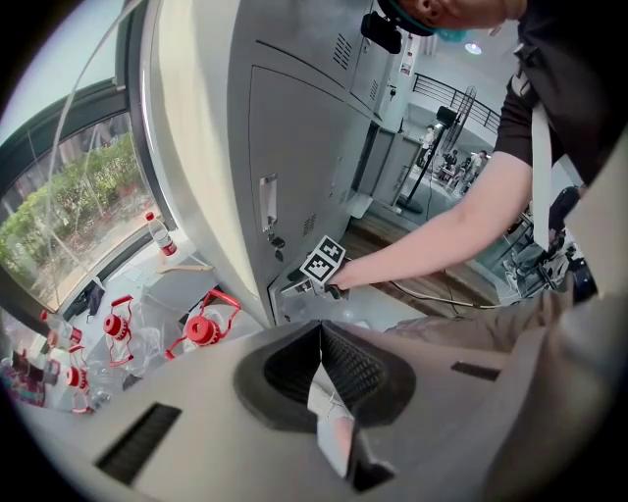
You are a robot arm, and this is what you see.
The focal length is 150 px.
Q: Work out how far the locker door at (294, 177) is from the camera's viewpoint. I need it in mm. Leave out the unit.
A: 278
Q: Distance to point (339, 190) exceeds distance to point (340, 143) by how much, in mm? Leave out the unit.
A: 204
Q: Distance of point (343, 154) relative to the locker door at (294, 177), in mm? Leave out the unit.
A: 255
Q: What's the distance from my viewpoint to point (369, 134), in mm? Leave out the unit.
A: 703
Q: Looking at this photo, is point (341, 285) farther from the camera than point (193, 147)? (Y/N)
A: Y.
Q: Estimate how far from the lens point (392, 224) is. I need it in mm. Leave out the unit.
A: 1344
